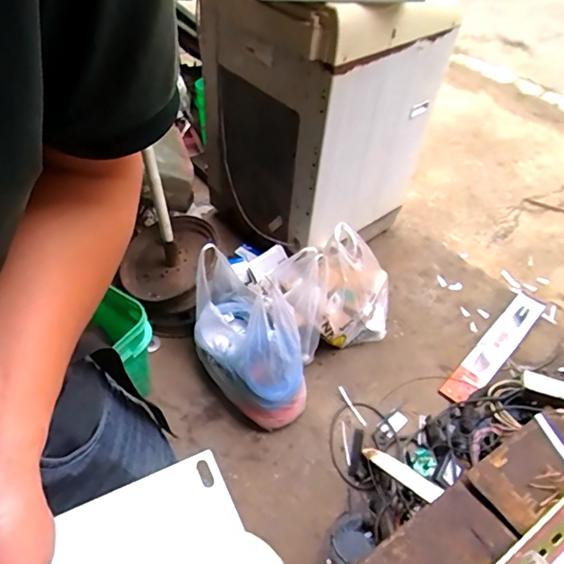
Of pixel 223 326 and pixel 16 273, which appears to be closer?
pixel 16 273

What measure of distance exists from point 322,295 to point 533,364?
2.314 ft

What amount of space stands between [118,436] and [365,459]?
2.960 ft

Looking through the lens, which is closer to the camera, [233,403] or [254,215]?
[233,403]

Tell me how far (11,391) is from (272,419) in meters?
1.063

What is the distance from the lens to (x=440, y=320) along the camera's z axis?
1607mm

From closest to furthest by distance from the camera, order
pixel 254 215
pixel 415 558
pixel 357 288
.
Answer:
pixel 415 558, pixel 357 288, pixel 254 215

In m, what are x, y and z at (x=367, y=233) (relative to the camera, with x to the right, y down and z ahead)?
(0.320, -0.183, 1.817)

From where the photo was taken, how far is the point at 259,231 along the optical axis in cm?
165.3

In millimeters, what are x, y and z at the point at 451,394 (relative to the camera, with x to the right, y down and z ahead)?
(492, 326, 1397)

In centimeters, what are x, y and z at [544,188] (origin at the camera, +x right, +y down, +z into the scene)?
(132.9, -47.1, 244.3)

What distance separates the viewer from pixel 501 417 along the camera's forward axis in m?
1.287

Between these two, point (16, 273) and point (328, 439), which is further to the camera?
point (328, 439)

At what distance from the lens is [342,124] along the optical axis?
1415 mm

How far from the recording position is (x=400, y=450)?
129.1cm

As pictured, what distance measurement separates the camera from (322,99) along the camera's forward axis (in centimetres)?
124.6

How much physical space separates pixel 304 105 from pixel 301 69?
0.089 m

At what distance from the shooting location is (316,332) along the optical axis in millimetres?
1412

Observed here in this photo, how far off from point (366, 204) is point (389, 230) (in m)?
0.375

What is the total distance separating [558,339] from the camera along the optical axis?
1547 millimetres

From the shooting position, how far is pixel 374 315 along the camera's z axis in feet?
5.105

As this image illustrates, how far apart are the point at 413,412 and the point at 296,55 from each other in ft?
3.379

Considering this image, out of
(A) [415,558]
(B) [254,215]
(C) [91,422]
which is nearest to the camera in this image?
(A) [415,558]
